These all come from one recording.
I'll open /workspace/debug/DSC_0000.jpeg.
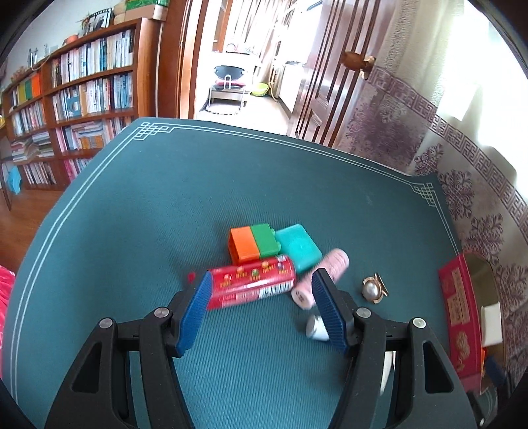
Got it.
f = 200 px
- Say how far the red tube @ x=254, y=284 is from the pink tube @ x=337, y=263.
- about 8.7 cm
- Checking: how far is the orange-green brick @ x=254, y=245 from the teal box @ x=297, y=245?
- about 5.1 cm
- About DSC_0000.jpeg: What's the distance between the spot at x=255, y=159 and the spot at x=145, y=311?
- about 26.5 cm
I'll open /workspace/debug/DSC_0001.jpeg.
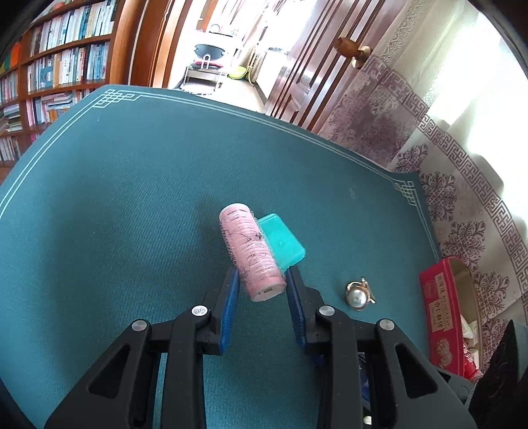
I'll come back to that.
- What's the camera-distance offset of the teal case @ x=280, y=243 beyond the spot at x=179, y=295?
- about 3.8 cm
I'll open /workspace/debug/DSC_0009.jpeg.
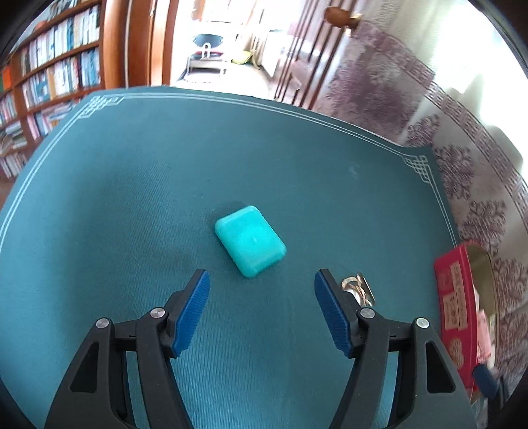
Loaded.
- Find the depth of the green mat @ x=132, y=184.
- about 16.7 cm
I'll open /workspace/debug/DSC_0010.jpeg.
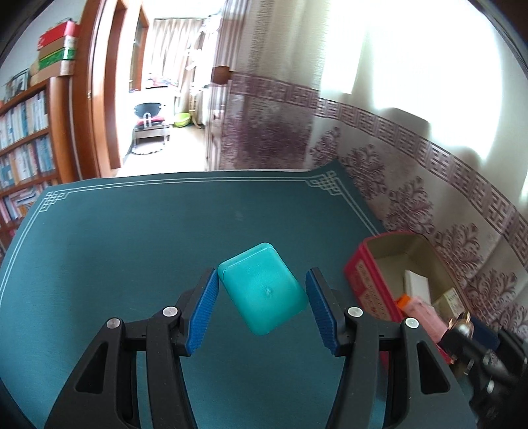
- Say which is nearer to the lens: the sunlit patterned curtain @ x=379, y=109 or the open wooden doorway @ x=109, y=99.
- the sunlit patterned curtain
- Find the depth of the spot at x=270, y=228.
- about 32.2 cm
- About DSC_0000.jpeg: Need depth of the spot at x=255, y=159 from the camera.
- about 31.8 cm
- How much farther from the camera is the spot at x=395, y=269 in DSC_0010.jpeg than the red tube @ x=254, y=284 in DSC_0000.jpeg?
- 13.1 cm
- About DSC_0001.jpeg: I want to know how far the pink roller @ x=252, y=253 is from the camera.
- about 12.6 cm
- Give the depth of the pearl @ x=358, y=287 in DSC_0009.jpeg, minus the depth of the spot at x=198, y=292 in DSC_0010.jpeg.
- 5.6 cm
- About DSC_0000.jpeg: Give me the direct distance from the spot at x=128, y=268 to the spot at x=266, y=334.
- about 14.8 cm
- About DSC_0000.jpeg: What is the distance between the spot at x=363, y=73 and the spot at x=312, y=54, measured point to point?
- about 79.4 cm
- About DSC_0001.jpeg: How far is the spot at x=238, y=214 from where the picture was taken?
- about 14.6 cm
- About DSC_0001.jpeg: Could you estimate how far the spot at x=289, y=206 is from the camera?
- about 22.3 cm
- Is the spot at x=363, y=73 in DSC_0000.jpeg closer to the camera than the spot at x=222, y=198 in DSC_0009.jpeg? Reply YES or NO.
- NO
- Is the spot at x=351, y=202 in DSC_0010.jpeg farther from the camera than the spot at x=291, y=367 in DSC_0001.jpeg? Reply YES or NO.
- YES
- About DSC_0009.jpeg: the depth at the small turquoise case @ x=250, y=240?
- about 14.9 cm
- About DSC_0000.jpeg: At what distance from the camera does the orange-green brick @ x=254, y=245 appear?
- about 18.0 cm
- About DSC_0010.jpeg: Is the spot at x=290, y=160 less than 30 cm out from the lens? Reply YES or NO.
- NO
